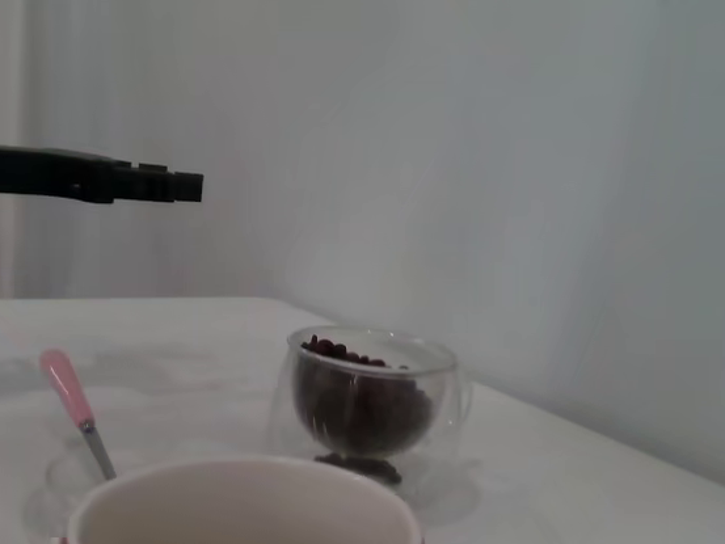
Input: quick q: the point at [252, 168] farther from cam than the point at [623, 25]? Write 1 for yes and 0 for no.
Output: 1
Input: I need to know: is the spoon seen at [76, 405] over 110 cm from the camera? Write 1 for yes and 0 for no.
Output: 0
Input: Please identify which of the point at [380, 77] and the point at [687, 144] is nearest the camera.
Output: The point at [687, 144].
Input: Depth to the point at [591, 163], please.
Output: Approximately 54.1 cm.
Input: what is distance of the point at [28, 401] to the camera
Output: Approximately 49.7 cm.
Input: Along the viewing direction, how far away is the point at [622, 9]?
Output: Approximately 51.5 cm.
